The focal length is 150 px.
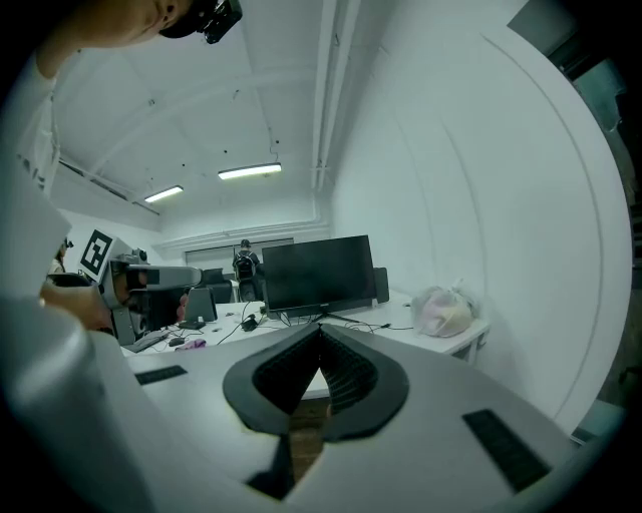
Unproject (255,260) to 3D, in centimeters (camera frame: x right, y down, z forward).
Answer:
(-121.7, 12.4, 268.0)

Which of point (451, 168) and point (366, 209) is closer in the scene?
point (451, 168)

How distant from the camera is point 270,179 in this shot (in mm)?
3570

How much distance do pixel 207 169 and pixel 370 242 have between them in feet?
12.421

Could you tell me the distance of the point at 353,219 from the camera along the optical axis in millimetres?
2277

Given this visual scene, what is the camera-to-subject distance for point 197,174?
2767 millimetres

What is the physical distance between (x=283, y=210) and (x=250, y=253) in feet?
5.102

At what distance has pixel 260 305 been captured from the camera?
1313 mm

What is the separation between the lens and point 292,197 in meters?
3.707

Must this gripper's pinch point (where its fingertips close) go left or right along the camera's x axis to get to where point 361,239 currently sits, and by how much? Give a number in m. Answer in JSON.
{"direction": "right", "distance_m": 0.240}

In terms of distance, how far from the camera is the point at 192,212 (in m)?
3.550

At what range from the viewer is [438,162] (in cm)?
61.5

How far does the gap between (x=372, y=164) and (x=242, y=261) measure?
2455mm

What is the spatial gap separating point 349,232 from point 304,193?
73.64 inches

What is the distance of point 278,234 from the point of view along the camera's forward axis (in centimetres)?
383.8

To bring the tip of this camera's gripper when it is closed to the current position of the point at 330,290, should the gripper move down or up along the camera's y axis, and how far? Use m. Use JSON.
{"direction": "down", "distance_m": 0.149}

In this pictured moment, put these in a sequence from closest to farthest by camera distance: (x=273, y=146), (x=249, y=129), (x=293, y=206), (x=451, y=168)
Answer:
(x=451, y=168), (x=249, y=129), (x=273, y=146), (x=293, y=206)

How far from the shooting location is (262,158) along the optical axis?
283.3 cm

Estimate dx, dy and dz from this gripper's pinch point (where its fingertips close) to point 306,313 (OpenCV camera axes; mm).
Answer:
(-85, 326, 814)

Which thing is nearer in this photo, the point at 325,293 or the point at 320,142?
the point at 325,293

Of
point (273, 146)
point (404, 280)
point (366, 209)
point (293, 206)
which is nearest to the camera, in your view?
point (404, 280)

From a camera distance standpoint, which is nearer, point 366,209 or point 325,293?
point 325,293

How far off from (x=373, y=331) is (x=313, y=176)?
307.9cm

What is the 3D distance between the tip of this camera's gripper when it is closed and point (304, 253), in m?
0.724

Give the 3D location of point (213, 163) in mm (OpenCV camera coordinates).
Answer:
(-2354, -1959, 2618)

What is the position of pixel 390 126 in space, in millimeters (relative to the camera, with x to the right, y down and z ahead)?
(546, -993, 921)

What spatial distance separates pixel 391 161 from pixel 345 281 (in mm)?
1018
